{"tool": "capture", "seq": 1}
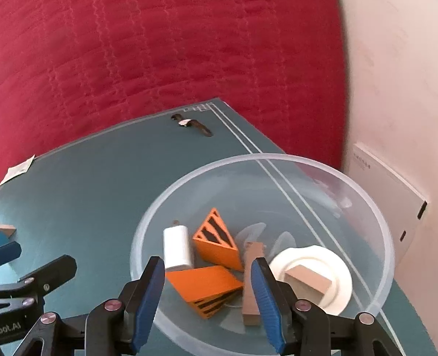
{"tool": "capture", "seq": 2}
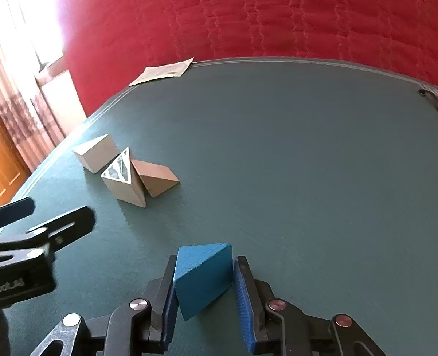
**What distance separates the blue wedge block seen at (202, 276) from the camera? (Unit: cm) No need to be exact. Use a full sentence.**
The camera is separated from the blue wedge block seen at (202, 276) by 10 cm.

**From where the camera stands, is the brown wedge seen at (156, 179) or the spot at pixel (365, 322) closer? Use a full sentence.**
Of the brown wedge seen at (156, 179) and the spot at pixel (365, 322), the one in front from the camera's view is the spot at pixel (365, 322).

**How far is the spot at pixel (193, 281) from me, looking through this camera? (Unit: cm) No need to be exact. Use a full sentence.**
The spot at pixel (193, 281) lies at roughly 9 cm from the camera.

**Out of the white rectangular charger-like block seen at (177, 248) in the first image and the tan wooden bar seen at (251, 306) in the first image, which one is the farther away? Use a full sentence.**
Of the white rectangular charger-like block seen at (177, 248) in the first image and the tan wooden bar seen at (251, 306) in the first image, the more distant from the viewpoint is the white rectangular charger-like block.

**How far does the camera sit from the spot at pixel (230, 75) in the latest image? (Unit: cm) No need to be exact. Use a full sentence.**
From the lens, the spot at pixel (230, 75) in the latest image is about 38 cm away.

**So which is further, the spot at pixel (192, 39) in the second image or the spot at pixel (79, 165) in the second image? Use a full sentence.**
Looking at the spot at pixel (192, 39) in the second image and the spot at pixel (79, 165) in the second image, the one further back is the spot at pixel (192, 39) in the second image.

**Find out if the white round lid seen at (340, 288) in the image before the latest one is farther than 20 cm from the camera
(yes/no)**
no

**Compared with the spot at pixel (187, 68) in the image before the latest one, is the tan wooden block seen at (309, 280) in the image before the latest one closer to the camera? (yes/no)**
yes

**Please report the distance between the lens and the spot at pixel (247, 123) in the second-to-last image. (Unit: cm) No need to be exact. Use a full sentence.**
The spot at pixel (247, 123) in the second-to-last image appears at a camera distance of 45 cm.

